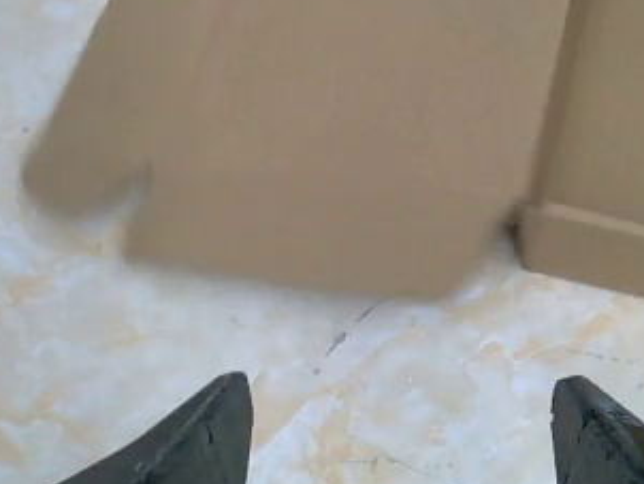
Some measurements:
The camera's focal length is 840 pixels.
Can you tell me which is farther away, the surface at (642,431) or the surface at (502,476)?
the surface at (502,476)

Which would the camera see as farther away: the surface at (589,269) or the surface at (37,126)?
the surface at (37,126)

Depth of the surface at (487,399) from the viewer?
35.1 cm

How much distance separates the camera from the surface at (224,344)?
37.4 cm

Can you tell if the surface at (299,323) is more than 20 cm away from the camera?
yes

